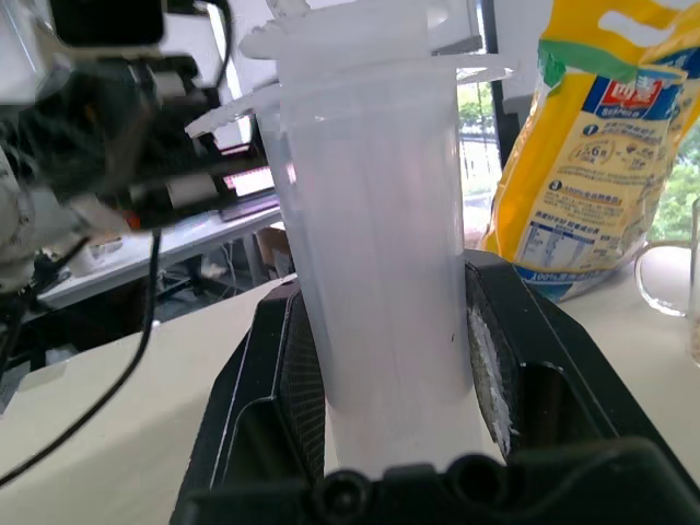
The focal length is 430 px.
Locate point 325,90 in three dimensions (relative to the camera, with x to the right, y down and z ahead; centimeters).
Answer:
(-0.3, -2.6, 6.6)

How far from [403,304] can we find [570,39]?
0.318m

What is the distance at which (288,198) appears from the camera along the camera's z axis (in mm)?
76

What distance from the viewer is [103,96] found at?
0.429 ft

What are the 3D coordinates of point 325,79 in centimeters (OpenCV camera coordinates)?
(-0.3, -2.8, 6.6)

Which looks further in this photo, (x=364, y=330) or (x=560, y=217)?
(x=560, y=217)

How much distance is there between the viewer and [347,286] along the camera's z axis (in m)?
0.075

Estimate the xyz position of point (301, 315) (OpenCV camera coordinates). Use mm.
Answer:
(-8, 10, 80)

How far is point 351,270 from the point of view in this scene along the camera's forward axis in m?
0.074

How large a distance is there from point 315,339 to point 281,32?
5.4 centimetres

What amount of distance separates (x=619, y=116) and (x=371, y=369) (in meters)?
0.316

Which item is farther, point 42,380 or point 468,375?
point 42,380

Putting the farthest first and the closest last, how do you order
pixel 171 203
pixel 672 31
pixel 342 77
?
pixel 672 31 → pixel 171 203 → pixel 342 77

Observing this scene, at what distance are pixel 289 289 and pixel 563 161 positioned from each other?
0.307 metres

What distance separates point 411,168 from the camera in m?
0.070

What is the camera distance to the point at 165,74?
0.432 ft

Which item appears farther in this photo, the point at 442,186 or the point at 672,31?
the point at 672,31

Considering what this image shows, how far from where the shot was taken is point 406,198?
7.1 centimetres

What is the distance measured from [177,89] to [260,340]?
0.100m

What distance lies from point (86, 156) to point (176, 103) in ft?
0.137

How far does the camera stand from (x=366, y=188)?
0.070 metres

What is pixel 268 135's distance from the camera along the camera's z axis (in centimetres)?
7.4

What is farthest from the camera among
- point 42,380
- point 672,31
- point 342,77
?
point 42,380
